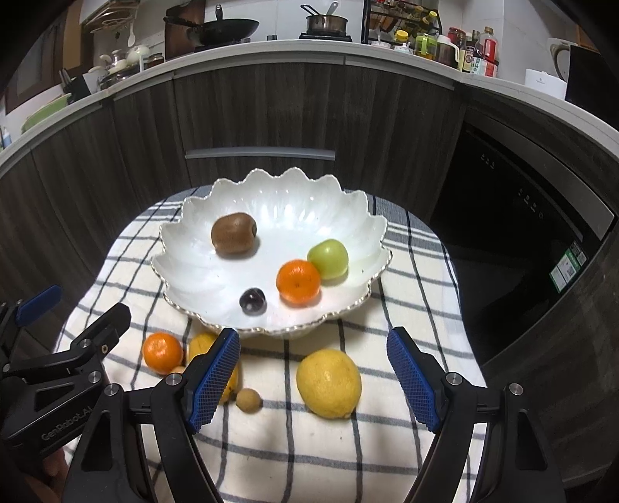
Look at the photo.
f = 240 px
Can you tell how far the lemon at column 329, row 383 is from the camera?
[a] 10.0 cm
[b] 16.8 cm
b

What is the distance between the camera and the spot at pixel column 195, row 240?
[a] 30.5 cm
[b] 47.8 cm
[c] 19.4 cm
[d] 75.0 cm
a

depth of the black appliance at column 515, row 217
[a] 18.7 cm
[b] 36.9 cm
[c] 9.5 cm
b

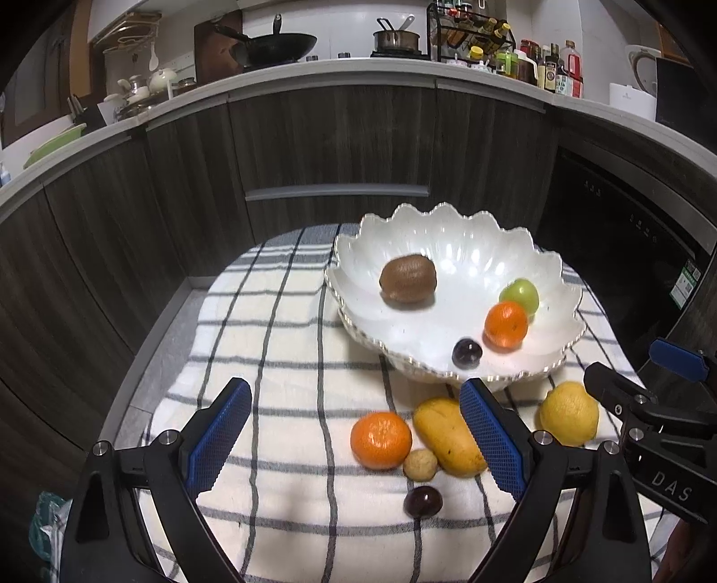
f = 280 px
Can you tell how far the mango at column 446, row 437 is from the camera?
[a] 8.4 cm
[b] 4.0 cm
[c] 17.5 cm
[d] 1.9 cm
c

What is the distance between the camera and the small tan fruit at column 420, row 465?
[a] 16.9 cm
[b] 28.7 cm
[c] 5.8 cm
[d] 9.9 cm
a

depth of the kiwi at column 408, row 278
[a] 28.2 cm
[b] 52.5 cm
a

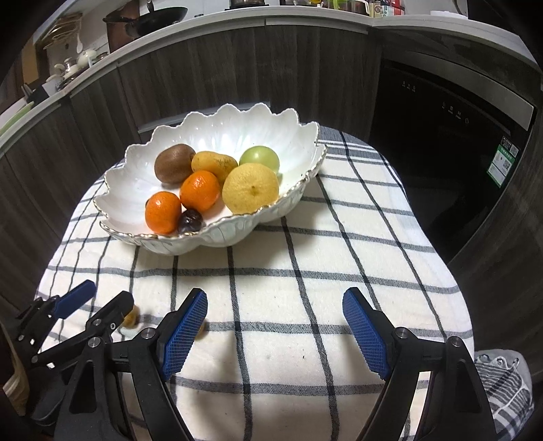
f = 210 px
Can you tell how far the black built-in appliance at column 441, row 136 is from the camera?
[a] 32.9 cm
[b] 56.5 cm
a

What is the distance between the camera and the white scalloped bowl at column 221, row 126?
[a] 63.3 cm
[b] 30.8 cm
b

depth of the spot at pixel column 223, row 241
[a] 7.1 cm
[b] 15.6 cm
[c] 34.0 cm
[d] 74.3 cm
b

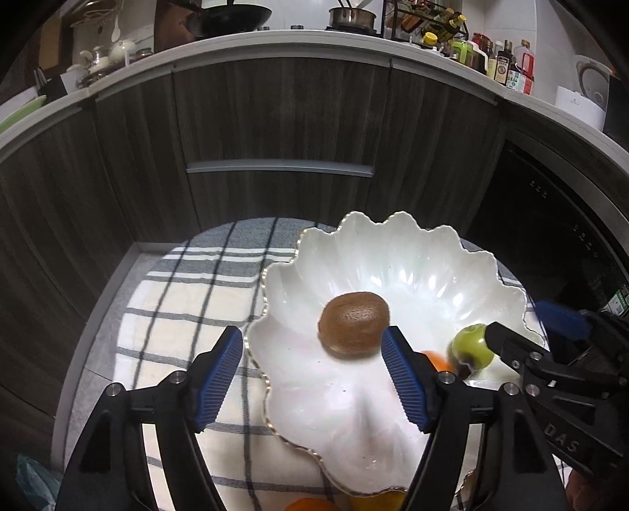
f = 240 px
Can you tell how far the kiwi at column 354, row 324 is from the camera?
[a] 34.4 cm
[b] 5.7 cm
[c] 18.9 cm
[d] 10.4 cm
c

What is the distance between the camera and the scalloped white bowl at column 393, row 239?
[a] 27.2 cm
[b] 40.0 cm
a

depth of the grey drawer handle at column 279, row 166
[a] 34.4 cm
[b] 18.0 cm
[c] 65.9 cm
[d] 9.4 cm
c

